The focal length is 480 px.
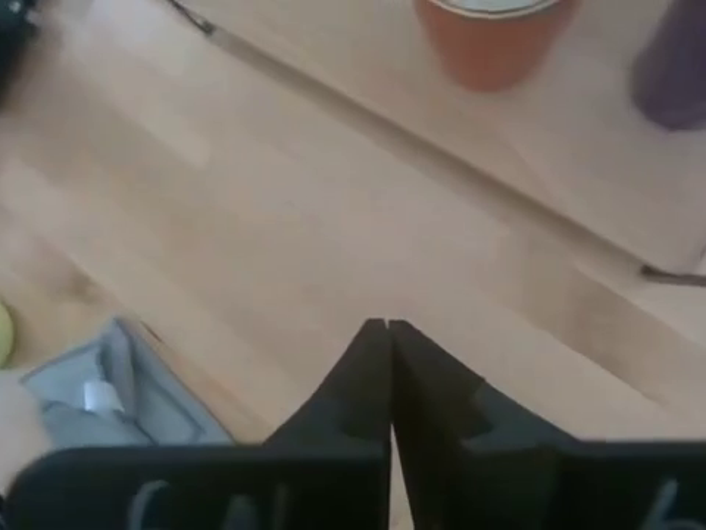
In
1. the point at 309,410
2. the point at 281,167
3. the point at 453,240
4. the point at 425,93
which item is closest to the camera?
the point at 309,410

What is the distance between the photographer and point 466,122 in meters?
0.312

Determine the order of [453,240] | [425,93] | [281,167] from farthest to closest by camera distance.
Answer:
[281,167], [453,240], [425,93]

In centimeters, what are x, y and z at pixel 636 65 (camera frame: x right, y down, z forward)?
(17.2, -12.1, 29.0)

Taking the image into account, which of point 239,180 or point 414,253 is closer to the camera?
point 414,253

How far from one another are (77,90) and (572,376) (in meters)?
0.489

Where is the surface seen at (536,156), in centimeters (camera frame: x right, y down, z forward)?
(11.6, -6.9, 30.2)

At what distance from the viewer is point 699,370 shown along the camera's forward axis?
318 mm

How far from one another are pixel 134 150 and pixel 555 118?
0.345 metres

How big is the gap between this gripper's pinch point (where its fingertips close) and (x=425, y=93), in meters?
0.251

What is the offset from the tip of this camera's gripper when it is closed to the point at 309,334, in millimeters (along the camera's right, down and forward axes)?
(-44, 37, 272)

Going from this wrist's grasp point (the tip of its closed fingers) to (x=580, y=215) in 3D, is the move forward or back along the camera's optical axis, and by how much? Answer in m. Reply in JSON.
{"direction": "forward", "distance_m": 0.186}

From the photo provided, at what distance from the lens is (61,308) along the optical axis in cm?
43.9

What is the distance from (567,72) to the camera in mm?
299

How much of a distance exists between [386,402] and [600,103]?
295 mm

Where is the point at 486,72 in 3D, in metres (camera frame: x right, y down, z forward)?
(0.077, -0.111, 0.274)

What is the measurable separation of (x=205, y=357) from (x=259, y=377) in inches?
2.07

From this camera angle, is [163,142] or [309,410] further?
[163,142]

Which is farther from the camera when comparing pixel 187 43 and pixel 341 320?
pixel 187 43

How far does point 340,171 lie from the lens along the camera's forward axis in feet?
1.236

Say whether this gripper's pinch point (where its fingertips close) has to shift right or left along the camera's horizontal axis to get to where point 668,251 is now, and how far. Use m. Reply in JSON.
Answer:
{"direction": "right", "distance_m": 0.179}

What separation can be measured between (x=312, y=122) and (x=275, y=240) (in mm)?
100

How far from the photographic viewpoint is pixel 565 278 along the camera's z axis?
1.110 ft

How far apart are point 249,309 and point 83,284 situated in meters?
0.169

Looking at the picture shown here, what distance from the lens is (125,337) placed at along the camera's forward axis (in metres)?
0.402

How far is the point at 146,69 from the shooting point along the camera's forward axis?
1.373 feet

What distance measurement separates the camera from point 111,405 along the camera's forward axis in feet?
1.160
